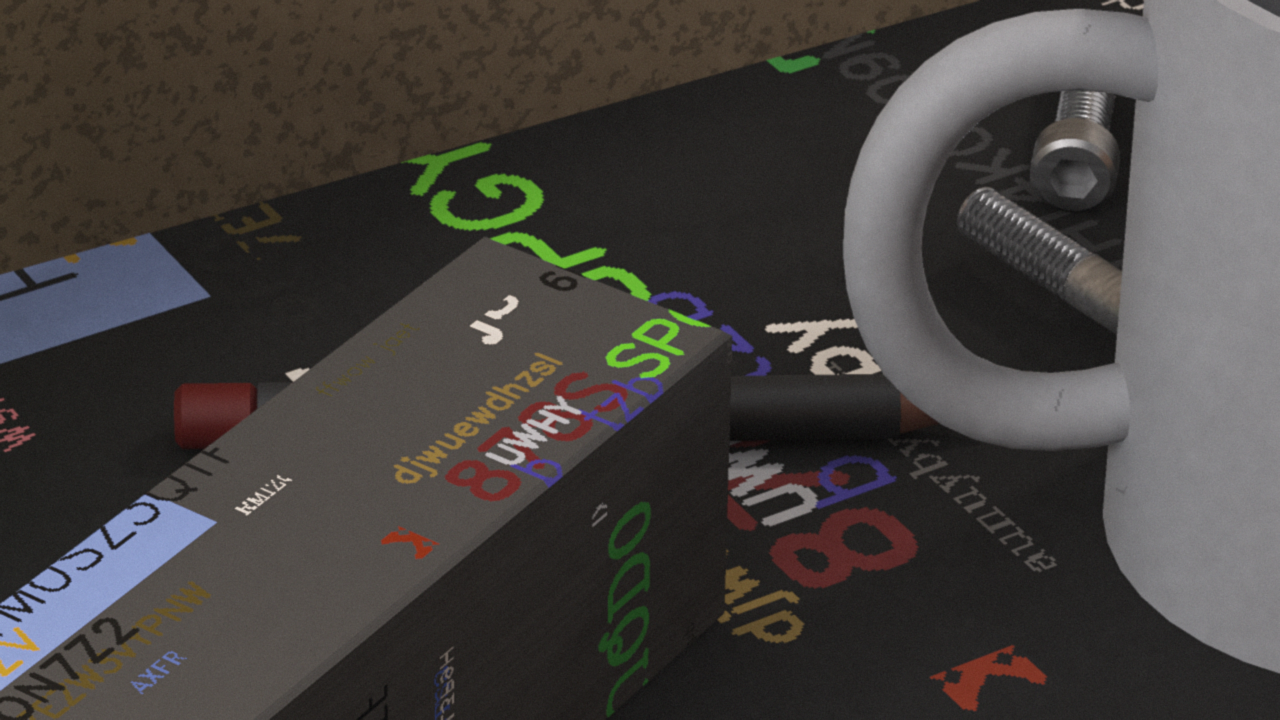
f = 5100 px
Please report the distance between the lens and point column 3, row 127. Report lengths in inches. Number only.

27.6

Please report the distance between the lens and the bolt at column 1077, row 153. Report lengths in inches. Number only.

28.5

Please report the distance between the lens and point column 1136, row 358. Report lengths in inches. Number only.

25.3

Please report the distance between the lens and the mug at column 1176, row 295. Report lengths in inches. Number only.

24.7

